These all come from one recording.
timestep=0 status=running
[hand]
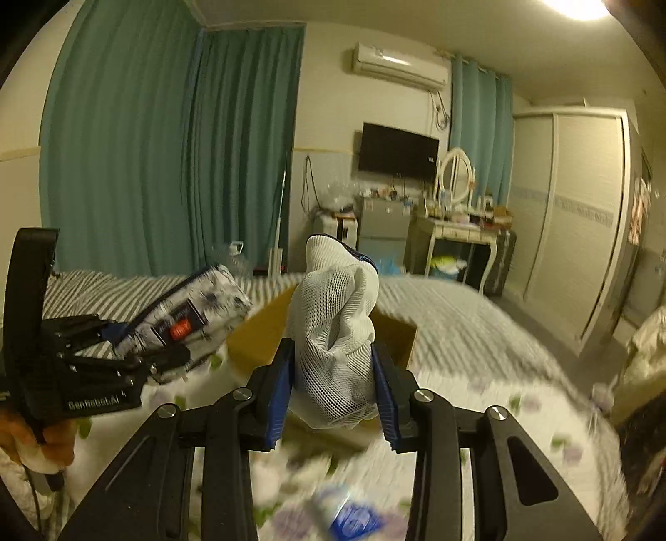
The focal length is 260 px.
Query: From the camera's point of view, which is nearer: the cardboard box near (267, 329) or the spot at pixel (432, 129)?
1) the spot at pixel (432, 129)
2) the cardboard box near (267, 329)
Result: 2
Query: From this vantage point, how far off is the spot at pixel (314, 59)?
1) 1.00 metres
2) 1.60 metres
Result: 2
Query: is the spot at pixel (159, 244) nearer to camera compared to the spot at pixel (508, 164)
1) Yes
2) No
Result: 1
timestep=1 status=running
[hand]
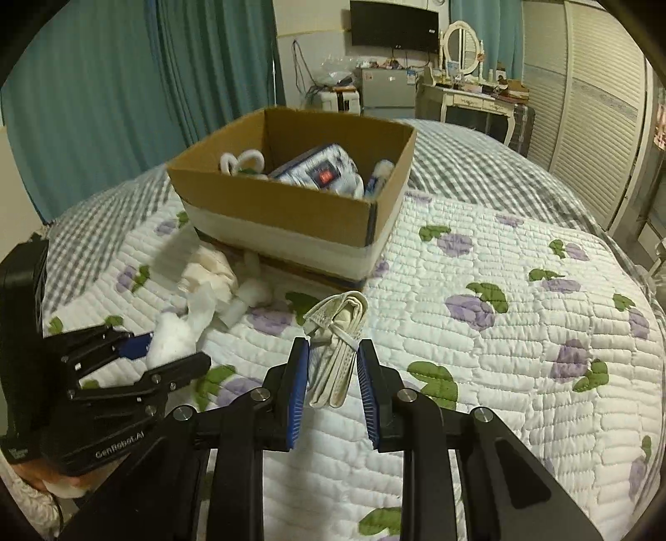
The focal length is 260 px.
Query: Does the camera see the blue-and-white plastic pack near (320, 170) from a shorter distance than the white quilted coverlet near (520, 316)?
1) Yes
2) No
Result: 2
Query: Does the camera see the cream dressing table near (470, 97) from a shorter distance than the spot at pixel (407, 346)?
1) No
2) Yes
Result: 1
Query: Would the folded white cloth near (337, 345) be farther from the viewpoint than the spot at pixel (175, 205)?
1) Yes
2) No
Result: 2
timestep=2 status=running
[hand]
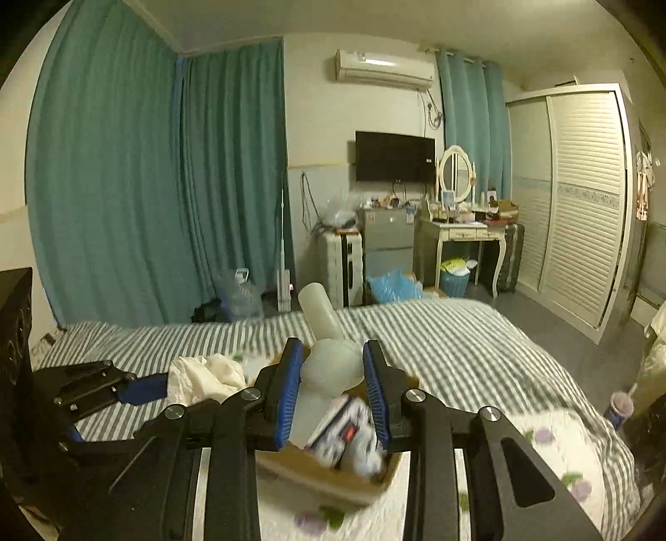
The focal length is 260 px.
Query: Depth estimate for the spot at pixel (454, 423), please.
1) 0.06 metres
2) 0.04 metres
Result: 1
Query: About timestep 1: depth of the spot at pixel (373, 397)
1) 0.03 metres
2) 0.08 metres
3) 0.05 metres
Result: 2
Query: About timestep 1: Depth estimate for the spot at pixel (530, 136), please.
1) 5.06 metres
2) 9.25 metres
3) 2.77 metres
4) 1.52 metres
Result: 4
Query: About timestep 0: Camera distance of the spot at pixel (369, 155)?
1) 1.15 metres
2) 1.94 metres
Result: 2
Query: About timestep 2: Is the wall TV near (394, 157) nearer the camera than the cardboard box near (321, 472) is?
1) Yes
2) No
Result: 2
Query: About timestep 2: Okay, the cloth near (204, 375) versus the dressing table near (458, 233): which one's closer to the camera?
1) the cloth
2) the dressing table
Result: 1
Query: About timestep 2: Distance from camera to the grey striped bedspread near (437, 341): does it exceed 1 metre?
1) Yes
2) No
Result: 2
